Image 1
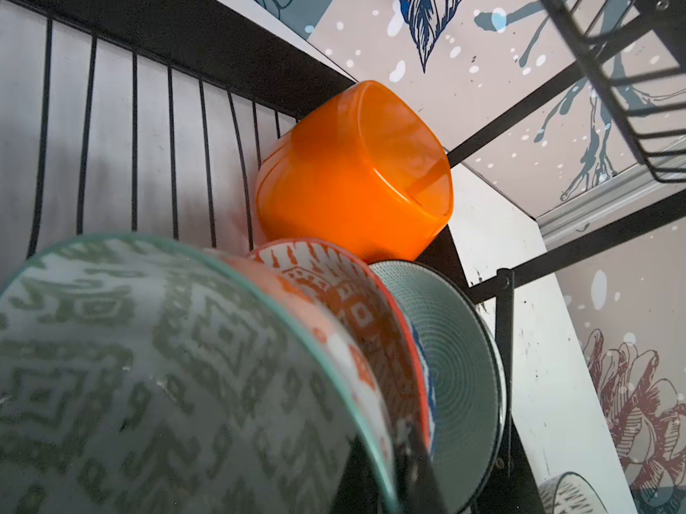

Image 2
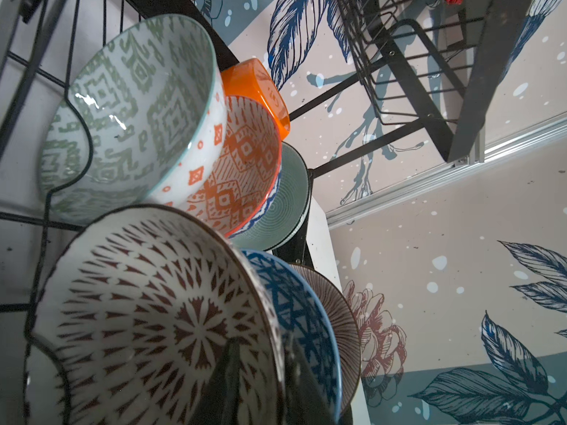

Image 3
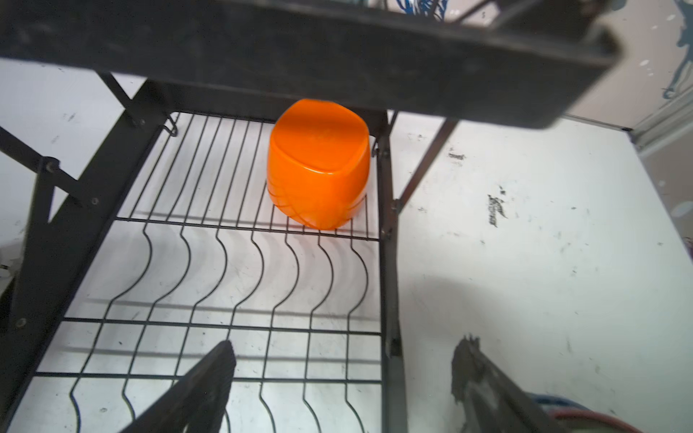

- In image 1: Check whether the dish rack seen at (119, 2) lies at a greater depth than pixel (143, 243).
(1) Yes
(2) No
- (1) Yes
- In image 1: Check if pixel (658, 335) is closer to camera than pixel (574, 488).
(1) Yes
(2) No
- (2) No
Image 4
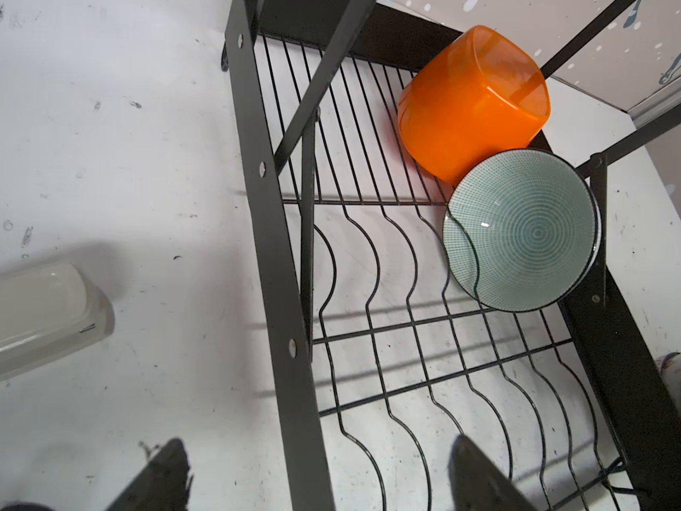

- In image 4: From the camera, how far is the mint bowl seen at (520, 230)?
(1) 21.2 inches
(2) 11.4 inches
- (2) 11.4 inches
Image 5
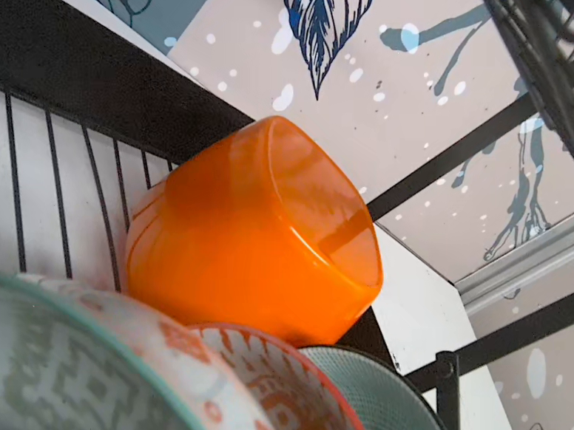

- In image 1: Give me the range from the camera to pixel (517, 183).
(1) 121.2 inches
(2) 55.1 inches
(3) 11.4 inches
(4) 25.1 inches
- (4) 25.1 inches
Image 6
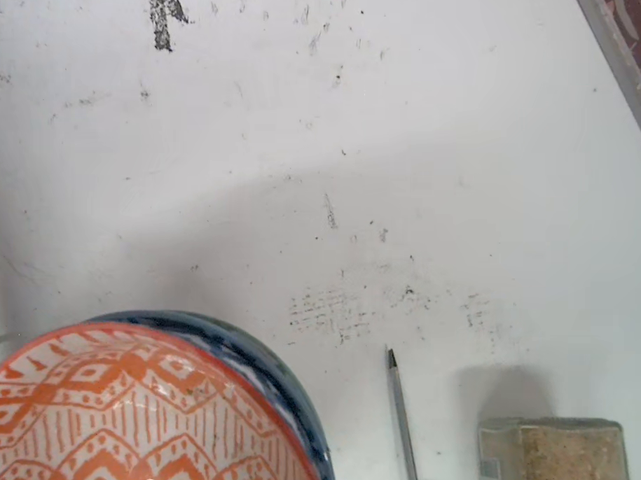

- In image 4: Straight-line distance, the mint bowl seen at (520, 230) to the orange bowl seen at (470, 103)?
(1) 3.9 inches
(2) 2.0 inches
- (1) 3.9 inches
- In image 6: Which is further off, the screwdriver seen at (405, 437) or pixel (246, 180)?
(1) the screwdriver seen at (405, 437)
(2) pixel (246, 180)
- (2) pixel (246, 180)
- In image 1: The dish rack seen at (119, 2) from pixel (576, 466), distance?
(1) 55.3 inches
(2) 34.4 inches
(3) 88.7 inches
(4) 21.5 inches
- (4) 21.5 inches
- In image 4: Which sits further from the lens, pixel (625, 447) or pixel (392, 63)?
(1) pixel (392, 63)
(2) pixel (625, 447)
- (1) pixel (392, 63)
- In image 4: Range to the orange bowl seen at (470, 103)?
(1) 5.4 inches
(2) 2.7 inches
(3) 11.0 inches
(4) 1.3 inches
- (3) 11.0 inches
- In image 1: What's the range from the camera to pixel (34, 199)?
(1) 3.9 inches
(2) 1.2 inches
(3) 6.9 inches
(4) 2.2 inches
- (3) 6.9 inches
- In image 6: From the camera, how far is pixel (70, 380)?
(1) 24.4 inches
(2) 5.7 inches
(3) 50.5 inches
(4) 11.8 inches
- (2) 5.7 inches
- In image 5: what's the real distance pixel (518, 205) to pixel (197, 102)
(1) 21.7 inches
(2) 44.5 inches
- (1) 21.7 inches
